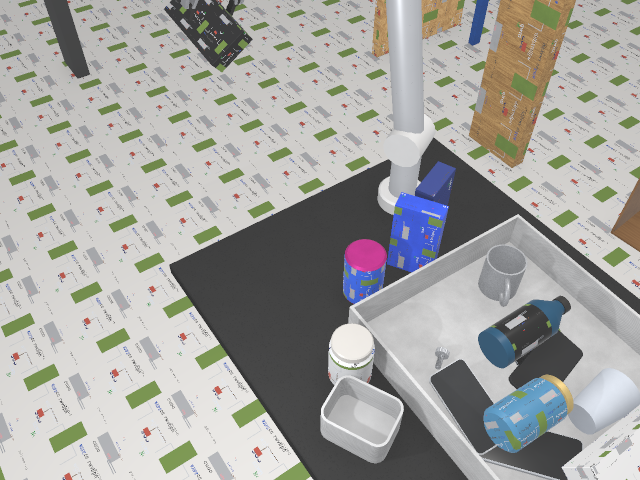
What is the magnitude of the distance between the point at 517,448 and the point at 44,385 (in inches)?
52.89

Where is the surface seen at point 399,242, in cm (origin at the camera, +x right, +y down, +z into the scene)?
(14.8, 0.5, 115.7)

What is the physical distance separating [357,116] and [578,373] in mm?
1674

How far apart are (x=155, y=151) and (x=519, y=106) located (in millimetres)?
1347

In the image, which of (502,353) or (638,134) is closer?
(502,353)

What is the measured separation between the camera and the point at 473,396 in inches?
38.79

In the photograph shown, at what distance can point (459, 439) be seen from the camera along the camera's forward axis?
90.8 cm

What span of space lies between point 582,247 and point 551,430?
1.23 metres

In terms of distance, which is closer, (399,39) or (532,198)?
(399,39)

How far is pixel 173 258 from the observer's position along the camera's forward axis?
2031 mm

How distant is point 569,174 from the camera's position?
7.587 ft

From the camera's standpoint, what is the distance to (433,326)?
3.668ft

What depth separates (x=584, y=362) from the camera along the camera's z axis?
107.1cm

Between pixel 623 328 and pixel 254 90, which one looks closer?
pixel 623 328

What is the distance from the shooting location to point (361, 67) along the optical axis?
109.09 inches

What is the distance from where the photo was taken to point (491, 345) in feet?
3.28

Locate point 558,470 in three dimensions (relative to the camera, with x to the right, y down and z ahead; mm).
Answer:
(359, 347, 938)
